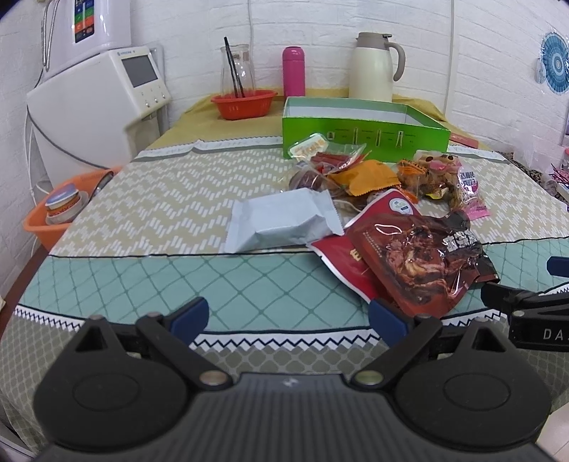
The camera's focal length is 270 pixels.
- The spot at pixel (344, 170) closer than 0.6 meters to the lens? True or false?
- True
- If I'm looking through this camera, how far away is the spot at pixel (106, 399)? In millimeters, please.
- 41 millimeters
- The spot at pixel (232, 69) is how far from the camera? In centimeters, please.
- 57.4 centimeters
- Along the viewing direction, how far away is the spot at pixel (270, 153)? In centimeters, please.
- 42.3 centimeters
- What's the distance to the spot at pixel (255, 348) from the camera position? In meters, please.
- 0.163 meters
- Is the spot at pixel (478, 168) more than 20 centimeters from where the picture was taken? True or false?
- True
